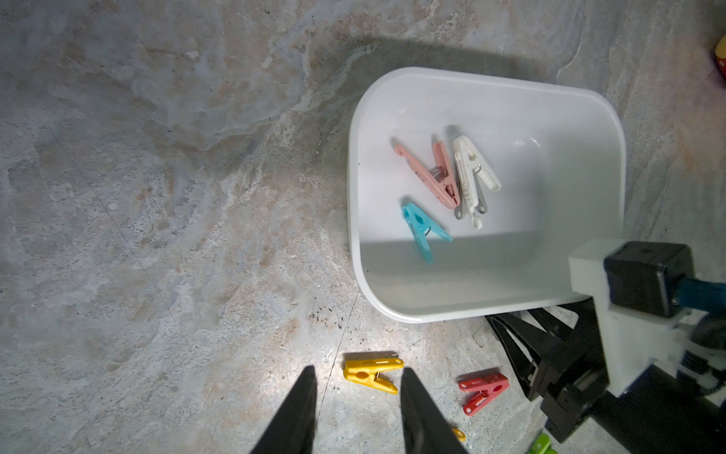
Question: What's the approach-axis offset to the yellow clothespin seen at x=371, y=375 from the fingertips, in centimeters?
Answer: 9.3 centimeters from the fingertips.

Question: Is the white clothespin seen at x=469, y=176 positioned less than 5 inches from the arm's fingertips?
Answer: No.

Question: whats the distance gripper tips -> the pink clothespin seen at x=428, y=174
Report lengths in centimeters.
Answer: 18.4 centimeters away.

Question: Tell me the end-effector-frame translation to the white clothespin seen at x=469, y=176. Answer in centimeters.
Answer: Using the gripper's own axes, the move from the fingertips to the white clothespin seen at x=469, y=176 is 10.3 centimeters to the right, 2.4 centimeters up and 17.0 centimeters forward.

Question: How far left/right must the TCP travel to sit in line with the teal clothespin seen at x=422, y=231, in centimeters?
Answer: Approximately 6.0 centimeters to the right.

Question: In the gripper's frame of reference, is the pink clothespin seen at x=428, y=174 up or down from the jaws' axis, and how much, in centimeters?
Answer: The up/down move of the end effector in its own frame that lines it up with the pink clothespin seen at x=428, y=174 is 2.6 centimeters up.

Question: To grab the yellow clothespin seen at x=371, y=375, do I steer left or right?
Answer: That's right.

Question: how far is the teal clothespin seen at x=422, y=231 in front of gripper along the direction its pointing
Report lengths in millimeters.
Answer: Estimated 151 millimeters.

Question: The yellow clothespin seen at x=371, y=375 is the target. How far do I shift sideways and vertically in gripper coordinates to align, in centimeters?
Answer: You'd move 1.2 centimeters to the right and 13.2 centimeters down.

